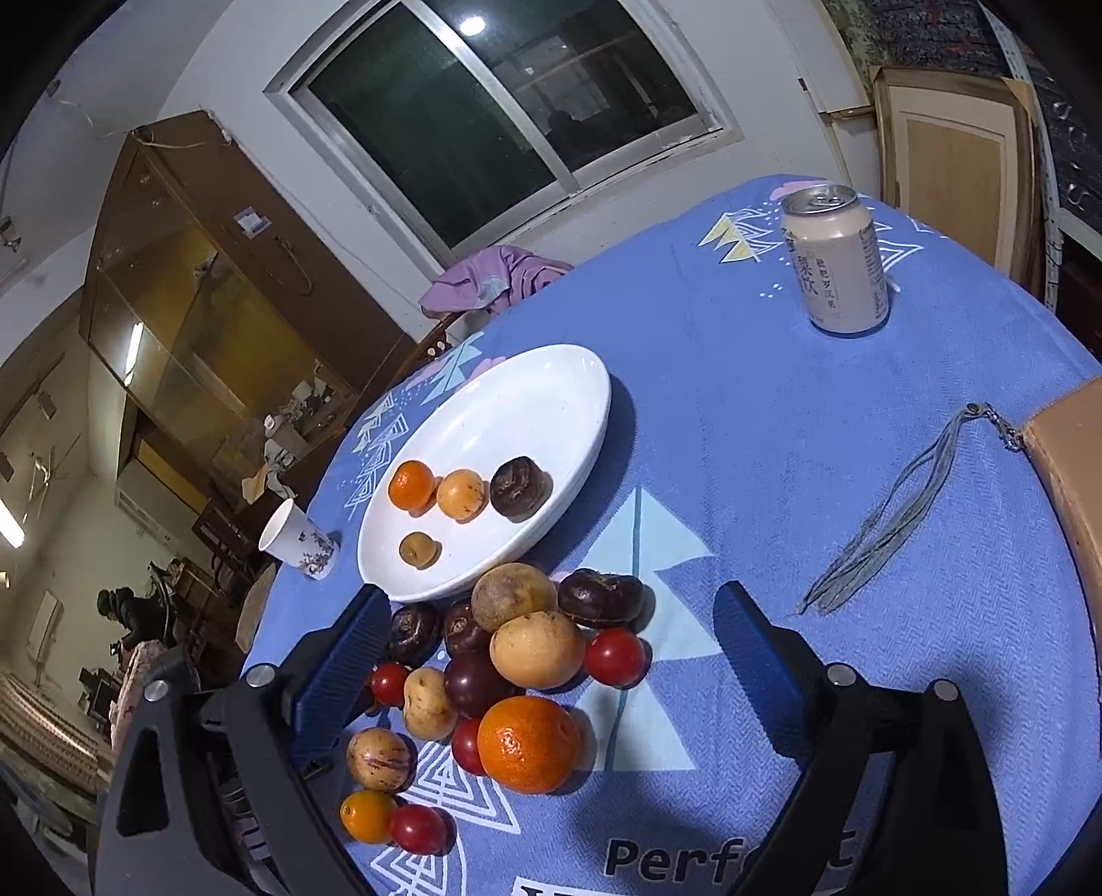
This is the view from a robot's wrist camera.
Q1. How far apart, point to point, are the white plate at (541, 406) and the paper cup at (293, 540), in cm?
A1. 31.3 cm

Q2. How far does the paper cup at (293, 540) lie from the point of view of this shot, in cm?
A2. 40.6 cm

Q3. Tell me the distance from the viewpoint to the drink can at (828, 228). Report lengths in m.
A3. 0.178 m

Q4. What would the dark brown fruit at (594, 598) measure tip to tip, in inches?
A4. 1.6 in

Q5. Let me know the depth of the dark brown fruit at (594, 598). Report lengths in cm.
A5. 18.6 cm

